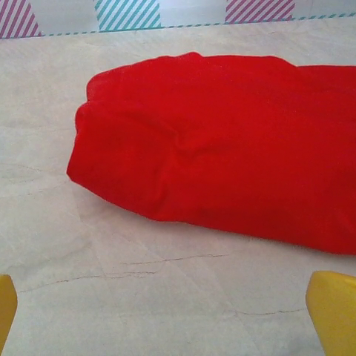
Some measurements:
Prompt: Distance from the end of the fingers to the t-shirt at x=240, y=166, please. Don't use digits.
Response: Nine centimetres.

